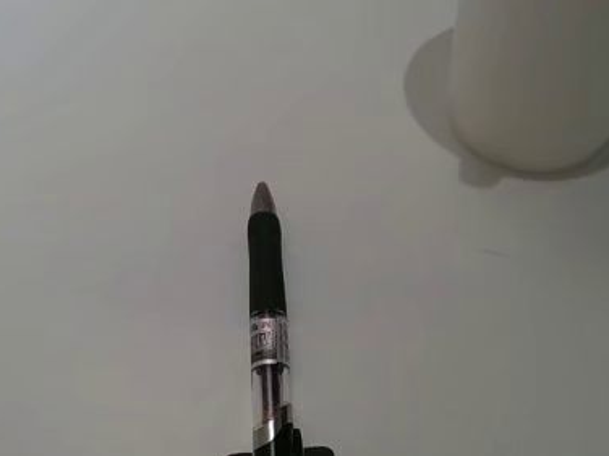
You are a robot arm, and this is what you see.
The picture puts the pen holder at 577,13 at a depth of 185 millimeters.
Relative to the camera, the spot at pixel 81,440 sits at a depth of 178 millimeters.
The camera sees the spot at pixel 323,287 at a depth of 208 millimeters.
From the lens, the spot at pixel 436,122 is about 250 millimeters away.
